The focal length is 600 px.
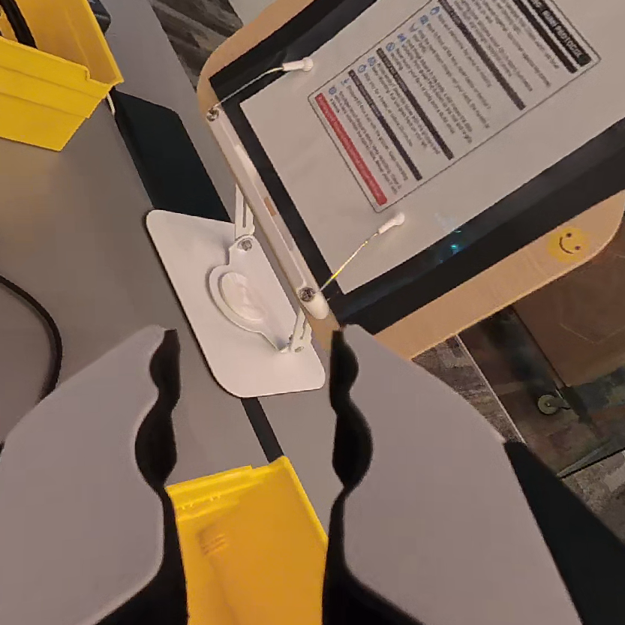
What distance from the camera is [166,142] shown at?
28.90 inches

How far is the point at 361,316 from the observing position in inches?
18.38

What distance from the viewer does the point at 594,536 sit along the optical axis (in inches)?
3.11

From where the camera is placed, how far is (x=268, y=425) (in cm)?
56.4

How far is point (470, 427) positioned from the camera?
0.098 meters
